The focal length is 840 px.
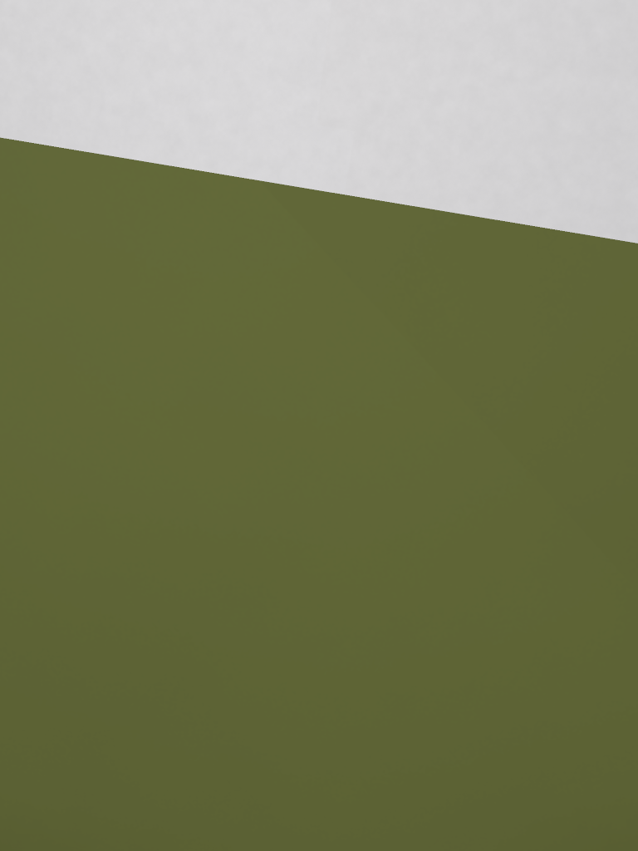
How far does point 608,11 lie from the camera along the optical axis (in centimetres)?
292.4

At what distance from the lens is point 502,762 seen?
0.540 feet

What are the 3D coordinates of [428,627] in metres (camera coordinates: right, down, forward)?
(0.021, 0.038, 0.159)

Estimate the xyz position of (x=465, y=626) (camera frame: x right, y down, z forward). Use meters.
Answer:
(0.028, 0.038, 0.159)

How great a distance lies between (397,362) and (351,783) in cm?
8.5

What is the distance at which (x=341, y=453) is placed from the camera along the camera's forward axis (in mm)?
153

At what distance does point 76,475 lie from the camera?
0.156 meters

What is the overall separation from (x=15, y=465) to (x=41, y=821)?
7.6 cm

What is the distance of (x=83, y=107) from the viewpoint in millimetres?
3149

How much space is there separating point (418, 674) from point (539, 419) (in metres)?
0.054

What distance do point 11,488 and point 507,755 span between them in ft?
0.357

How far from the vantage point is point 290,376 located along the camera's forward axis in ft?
0.494

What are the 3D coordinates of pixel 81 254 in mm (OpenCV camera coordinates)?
(-42, -30, 148)

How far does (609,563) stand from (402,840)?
7.0 cm

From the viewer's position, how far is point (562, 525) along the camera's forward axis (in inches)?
6.06

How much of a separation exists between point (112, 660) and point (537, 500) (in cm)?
8.7

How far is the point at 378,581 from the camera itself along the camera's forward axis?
15.8 cm

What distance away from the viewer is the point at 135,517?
158 millimetres
